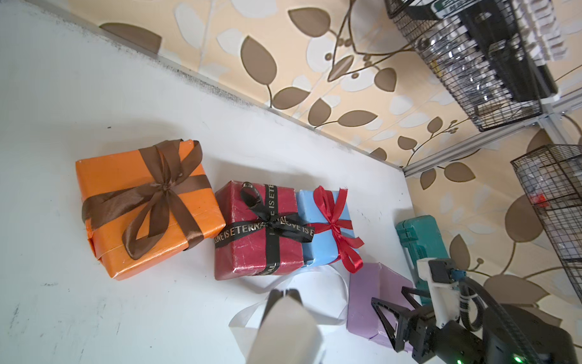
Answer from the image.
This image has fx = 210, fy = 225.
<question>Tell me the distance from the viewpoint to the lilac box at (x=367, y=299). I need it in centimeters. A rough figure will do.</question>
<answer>About 47 cm from the camera.</answer>
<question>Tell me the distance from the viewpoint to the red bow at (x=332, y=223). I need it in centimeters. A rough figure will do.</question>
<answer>About 43 cm from the camera.</answer>
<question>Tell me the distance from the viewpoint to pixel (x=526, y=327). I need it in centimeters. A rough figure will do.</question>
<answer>About 26 cm from the camera.</answer>
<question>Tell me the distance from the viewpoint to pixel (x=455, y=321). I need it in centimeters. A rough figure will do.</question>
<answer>About 36 cm from the camera.</answer>
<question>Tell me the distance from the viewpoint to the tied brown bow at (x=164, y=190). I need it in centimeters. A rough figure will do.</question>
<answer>About 27 cm from the camera.</answer>
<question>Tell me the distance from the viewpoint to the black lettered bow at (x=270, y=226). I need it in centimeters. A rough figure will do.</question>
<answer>About 35 cm from the camera.</answer>
